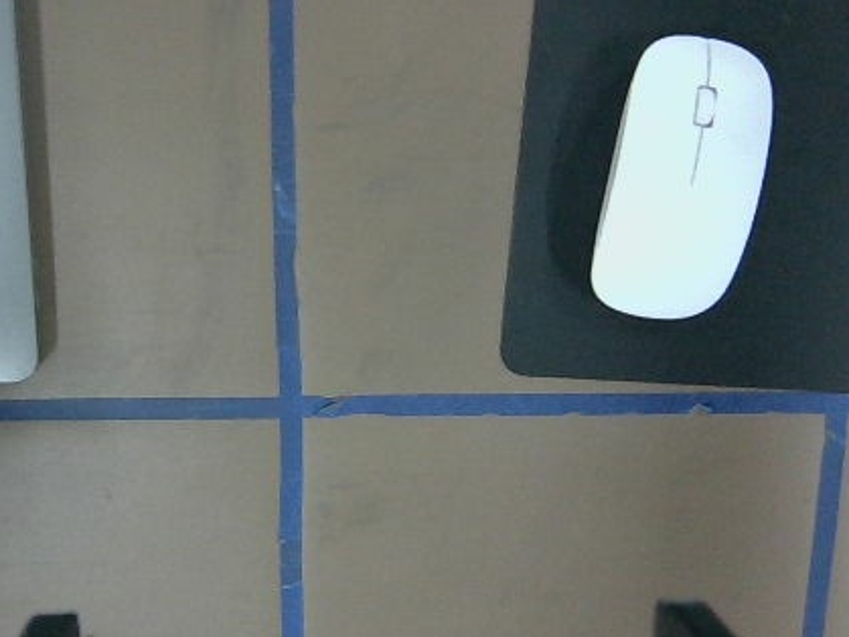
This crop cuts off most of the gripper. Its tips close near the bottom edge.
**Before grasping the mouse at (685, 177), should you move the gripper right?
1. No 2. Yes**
2

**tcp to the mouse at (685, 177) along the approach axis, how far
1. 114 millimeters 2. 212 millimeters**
2

